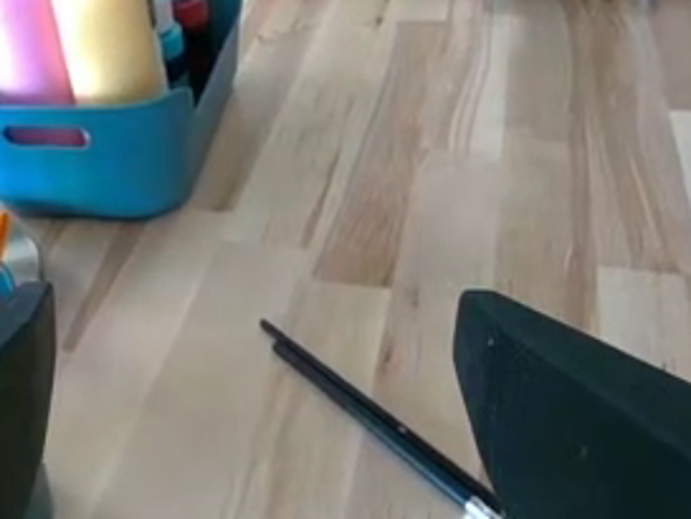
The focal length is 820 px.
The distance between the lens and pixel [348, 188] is 45.3 cm.
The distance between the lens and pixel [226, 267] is 40.7 cm.
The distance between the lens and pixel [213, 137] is 49.6 cm.
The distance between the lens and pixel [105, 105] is 38.0 cm.
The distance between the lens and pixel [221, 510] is 30.5 cm.
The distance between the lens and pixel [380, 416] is 33.3 cm.
